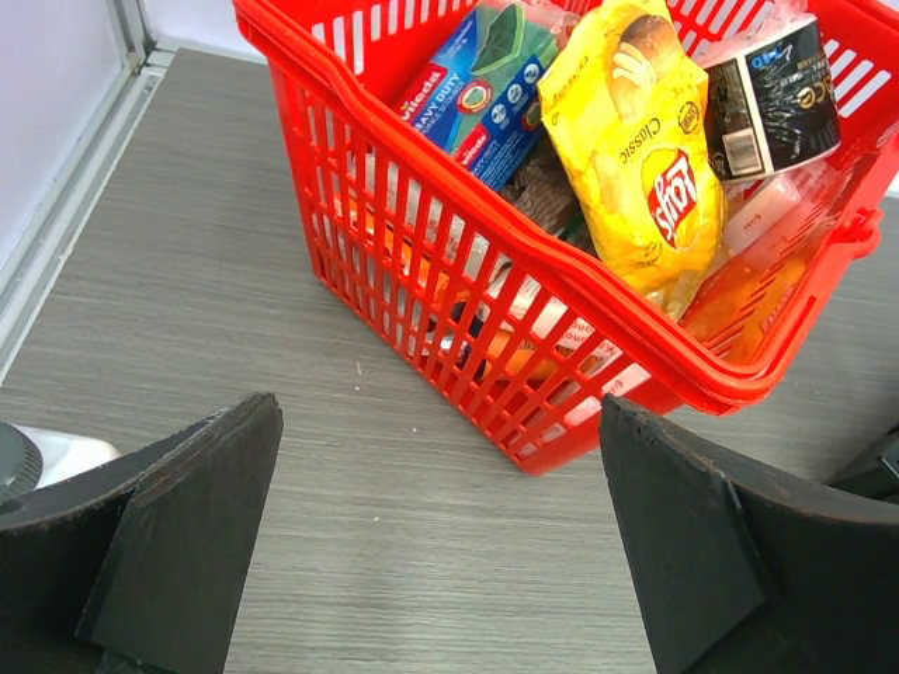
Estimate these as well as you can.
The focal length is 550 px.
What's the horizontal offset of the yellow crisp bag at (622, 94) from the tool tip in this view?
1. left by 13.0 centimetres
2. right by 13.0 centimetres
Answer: 2.
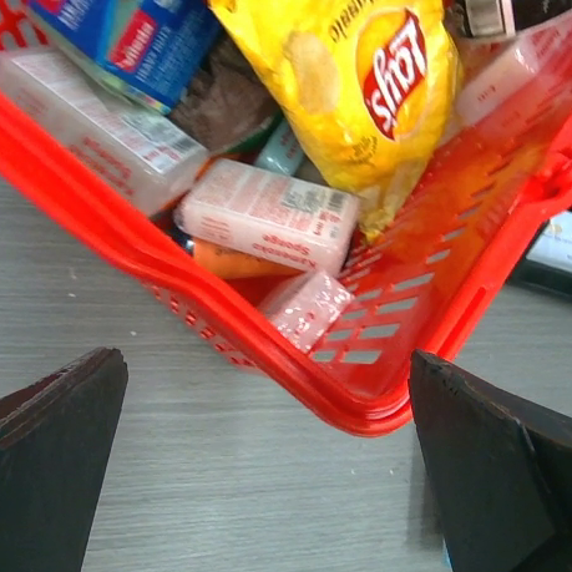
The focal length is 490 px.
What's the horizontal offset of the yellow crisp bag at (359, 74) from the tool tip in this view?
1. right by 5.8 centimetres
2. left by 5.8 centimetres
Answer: 1.
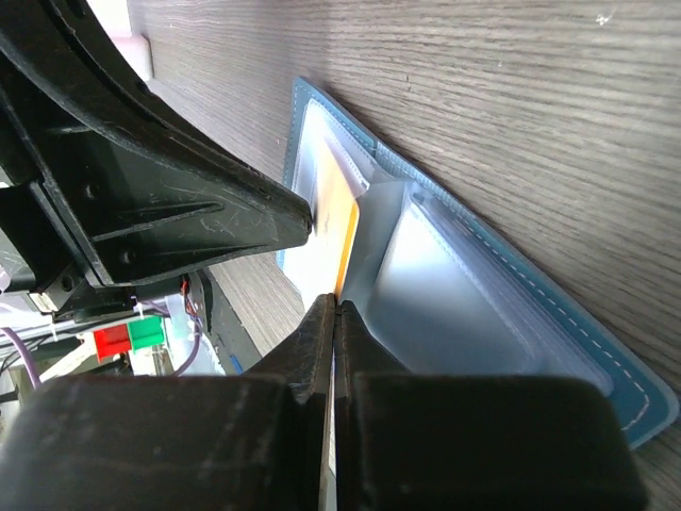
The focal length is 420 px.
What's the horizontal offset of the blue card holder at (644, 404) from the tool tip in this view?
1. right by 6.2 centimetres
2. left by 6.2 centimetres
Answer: 1.
